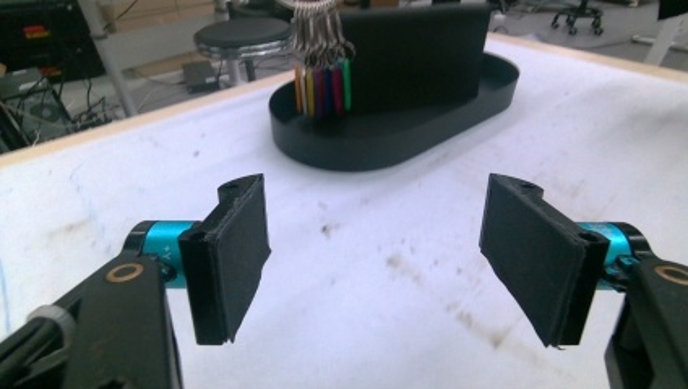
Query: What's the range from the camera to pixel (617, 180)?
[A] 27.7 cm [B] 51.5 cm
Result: [A]
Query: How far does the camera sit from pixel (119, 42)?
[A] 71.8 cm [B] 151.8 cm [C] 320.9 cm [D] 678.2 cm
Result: [B]
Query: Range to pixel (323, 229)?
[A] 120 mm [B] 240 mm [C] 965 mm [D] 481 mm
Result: [B]
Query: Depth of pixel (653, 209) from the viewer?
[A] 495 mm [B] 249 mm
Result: [B]
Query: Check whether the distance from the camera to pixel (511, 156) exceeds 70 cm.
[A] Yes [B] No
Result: [B]
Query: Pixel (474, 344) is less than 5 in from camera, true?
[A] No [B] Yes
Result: [A]
